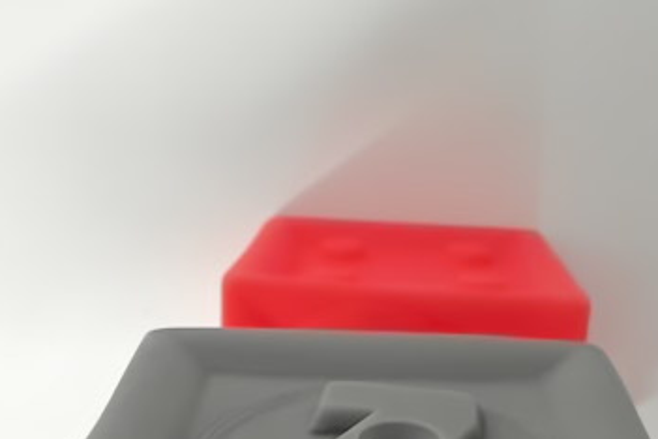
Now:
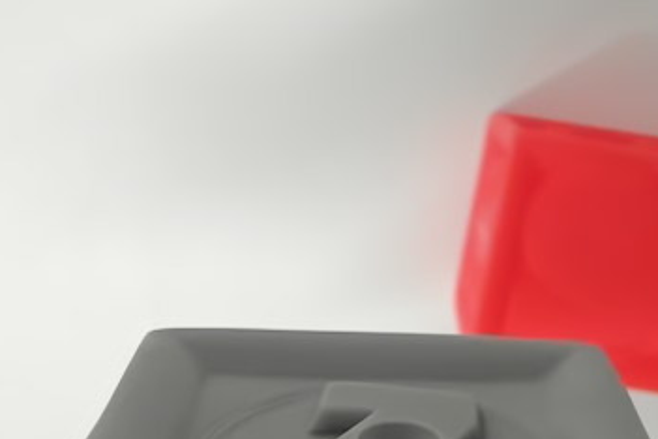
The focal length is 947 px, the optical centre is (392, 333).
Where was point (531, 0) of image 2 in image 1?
[295, 67]
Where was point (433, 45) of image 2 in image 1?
[175, 140]
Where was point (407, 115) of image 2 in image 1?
[157, 233]
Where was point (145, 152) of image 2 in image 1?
out of view
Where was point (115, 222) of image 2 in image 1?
out of view
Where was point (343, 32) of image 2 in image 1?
[51, 135]
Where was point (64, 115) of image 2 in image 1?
out of view
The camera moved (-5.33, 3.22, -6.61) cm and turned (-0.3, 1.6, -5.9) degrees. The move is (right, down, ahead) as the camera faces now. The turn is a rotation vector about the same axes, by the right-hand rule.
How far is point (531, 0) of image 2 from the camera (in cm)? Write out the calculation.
In image 1: (295, 67)
Lens distortion: small
With the camera's turn undone = (295, 67) rotated by (0.3, -1.6, 5.9) degrees = (296, 51)
Shift in x = 296 - 531 = -235 px
Pixels from centre = 296 - 392 = -96 px
Depth = (focal length × move right - pixels from centre × move ahead) / shift = (947 × (-5.33) - (-96) × (-6.61)) / (-235) = (-5047.51 - 634.56) / (-235) = -5682.07 / (-235) = 24.2 cm
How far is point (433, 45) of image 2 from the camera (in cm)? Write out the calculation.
In image 1: (175, 140)
Lens distortion: small
With the camera's turn undone = (175, 140) rotated by (0.3, -1.6, 5.9) degrees = (168, 111)
Shift in x = 168 - 433 = -265 px
Pixels from centre = 168 - 392 = -224 px
Depth = (focal length × move right - pixels from centre × move ahead) / shift = (947 × (-5.33) - (-224) × (-6.61)) / (-265) = (-5047.51 - 1480.64) / (-265) = -6528.15 / (-265) = 24.6 cm
